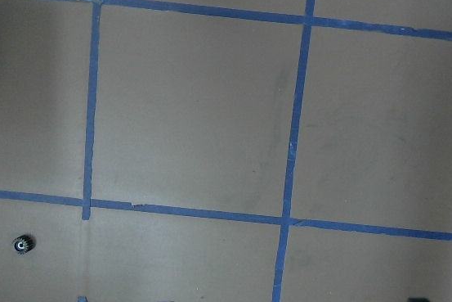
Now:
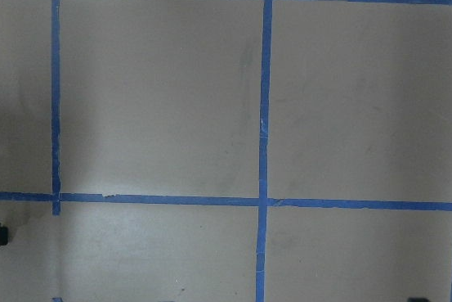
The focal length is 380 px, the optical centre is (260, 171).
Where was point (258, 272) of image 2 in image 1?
[276, 286]
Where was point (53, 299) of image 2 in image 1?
[78, 298]
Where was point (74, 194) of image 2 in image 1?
[104, 201]
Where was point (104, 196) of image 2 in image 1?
[133, 204]
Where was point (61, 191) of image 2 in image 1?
[92, 197]
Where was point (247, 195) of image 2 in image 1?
[270, 213]
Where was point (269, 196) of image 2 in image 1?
[291, 215]
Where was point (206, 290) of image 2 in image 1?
[225, 300]
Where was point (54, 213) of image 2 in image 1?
[83, 217]
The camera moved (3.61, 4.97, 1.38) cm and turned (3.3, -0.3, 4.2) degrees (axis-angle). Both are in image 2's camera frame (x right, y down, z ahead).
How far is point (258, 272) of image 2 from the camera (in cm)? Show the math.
In image 1: (276, 286)
Lens distortion: small
With the camera's turn undone = (276, 286) rotated by (-3.3, 0.3, -4.2) degrees = (288, 309)
Shift in y = 309 - 272 = 37 px
Pixels from centre = 309 - 171 = 138 px
Depth = (focal length * move down - pixels from centre * move ahead) / shift = (380 * 4.97 - 138 * 1.38) / 37 = (1888.6 - 190.44) / 37 = 1698.16 / 37 = 45.9 cm
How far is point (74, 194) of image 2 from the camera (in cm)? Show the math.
In image 1: (104, 201)
Lens distortion: small
With the camera's turn undone = (104, 201) rotated by (-3.3, 0.3, -4.2) degrees = (109, 234)
Shift in y = 234 - 194 = 40 px
Pixels from centre = 234 - 171 = 63 px
Depth = (focal length * move down - pixels from centre * move ahead) / shift = (380 * 4.97 - 63 * 1.38) / 40 = (1888.6 - 86.94) / 40 = 1801.66 / 40 = 45.0 cm
